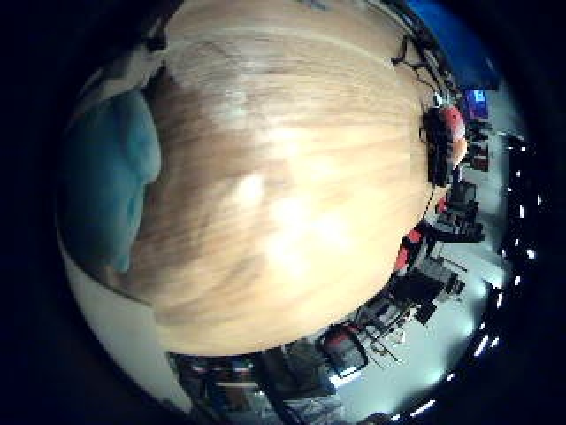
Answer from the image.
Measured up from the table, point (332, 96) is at 0 millimetres.
